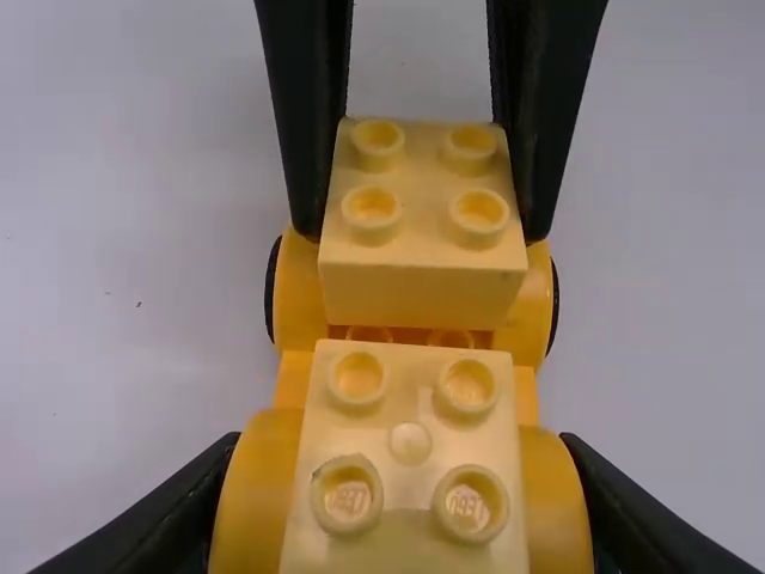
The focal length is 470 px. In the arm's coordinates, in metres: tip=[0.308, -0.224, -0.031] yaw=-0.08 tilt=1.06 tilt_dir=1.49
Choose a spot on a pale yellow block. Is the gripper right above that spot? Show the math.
Pale yellow block: at (409, 446)
Going straight down, the gripper lands at: (395, 460)
Gap right in the picture: about 0.002 m
Gap up in the picture: about -0.006 m (measured parallel to the ground, though from here the point appears above the landing spot)
Picture right, in the arm's axes = (cos(yaw), sin(yaw)) = (cos(-0.08), sin(-0.08)) = (0.997, -0.080)
Picture up, in the arm's axes = (-sin(yaw), cos(yaw)) = (0.080, 0.997)
Move = gap right * picture right + gap up * picture up = 0.002 * (0.997, -0.080) + (-0.006) * (0.080, 0.997) = (0.002, -0.006) m
Target = tip + move = (0.308, -0.224) + (0.002, -0.006) = (0.310, -0.230) m
Length of the move = sqrt(0.002^2 + (-0.006)^2) = 0.006 m
Lined up (within 0.02 m)? 0.006 < 0.02, so yes
